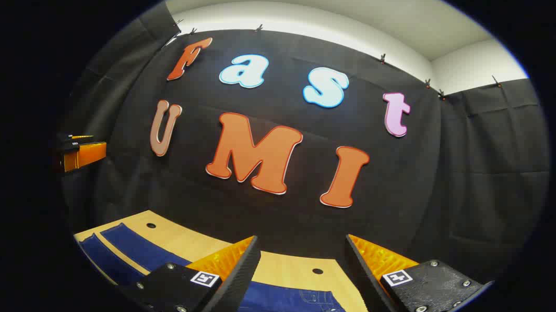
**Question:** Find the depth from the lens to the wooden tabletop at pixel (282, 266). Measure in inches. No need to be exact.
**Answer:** 23 inches

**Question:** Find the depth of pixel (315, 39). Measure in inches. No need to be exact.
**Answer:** 27 inches

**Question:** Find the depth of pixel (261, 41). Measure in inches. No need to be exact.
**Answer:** 27 inches

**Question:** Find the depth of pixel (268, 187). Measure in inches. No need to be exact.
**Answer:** 26 inches

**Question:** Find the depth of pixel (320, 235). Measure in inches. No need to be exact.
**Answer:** 27 inches

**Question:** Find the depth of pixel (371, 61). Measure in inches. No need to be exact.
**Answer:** 27 inches

